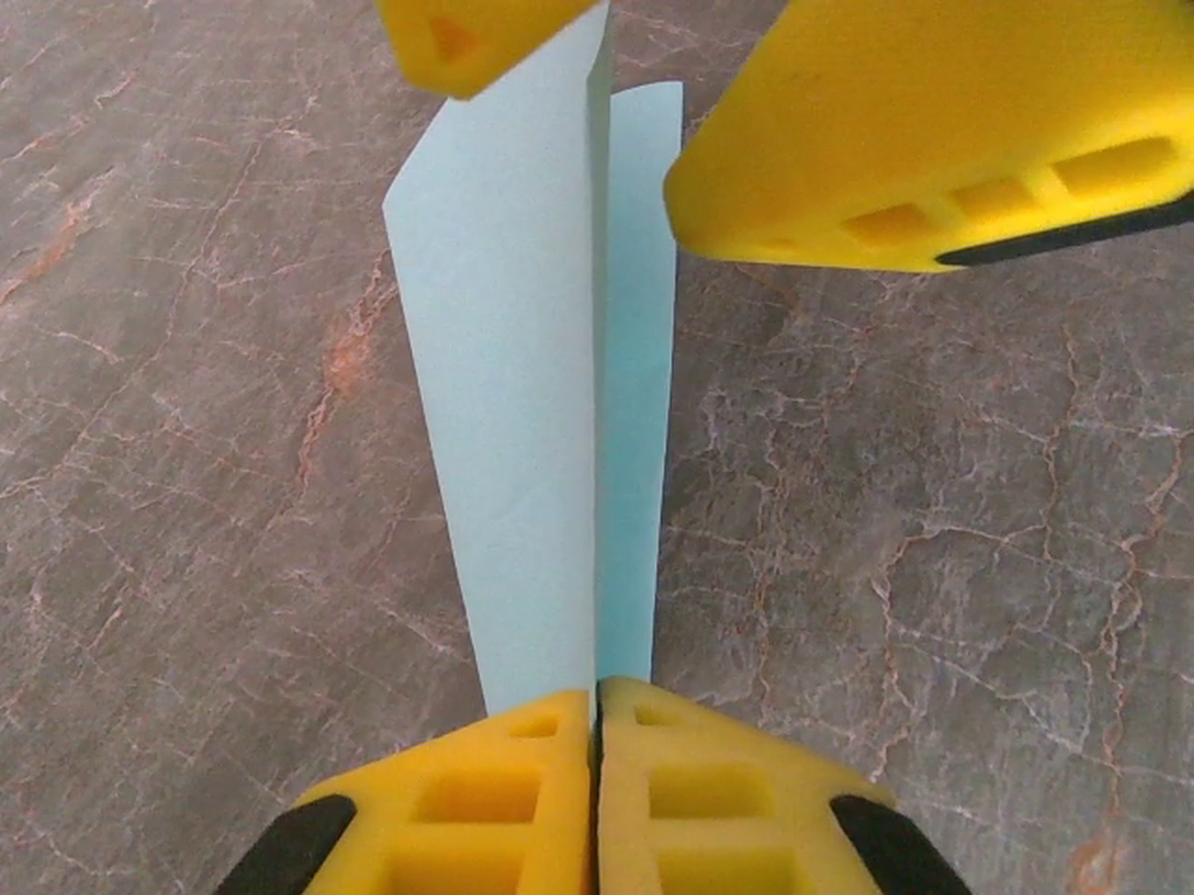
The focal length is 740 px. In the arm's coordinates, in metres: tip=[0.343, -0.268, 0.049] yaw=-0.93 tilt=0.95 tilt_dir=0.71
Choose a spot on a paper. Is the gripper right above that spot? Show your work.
Paper: pixel (495, 206)
Spot straight below the gripper: (619, 751)
Gap right in the picture ≈ -0.029 m
Gap up in the picture ≈ 0.127 m
Picture right, in the arm's axes = (cos(yaw), sin(yaw)) = (cos(-0.93), sin(-0.93)) = (0.598, -0.802)
Picture up, in the arm's axes = (-sin(yaw), cos(yaw)) = (0.802, 0.598)
Move = gap right × picture right + gap up × picture up = -0.029 × (0.598, -0.802) + 0.127 × (0.802, 0.598) = (0.085, 0.099) m
Goal = tip + move = (0.343, -0.268) + (0.085, 0.099) = (0.428, -0.169) m
Distance to move = √(0.085² + 0.099²) = 0.130 m
Lined up (within 0.02 m)? 0.130 ≥ 0.02, so no
